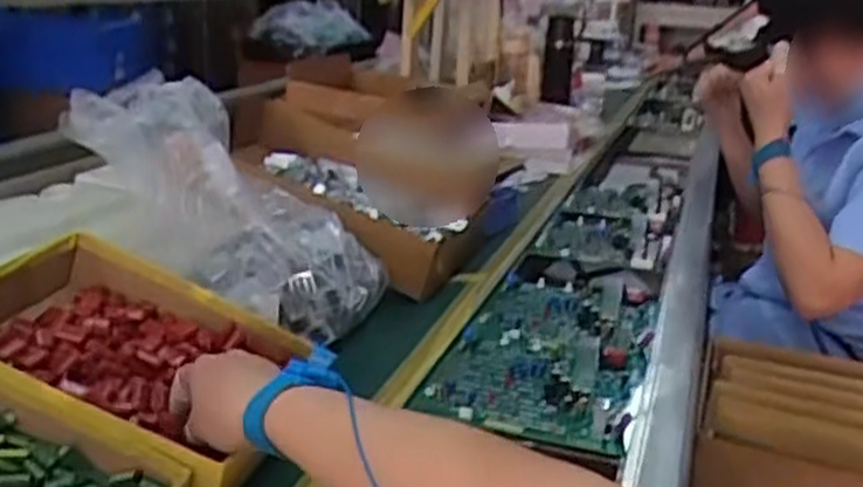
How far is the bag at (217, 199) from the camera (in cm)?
88.3
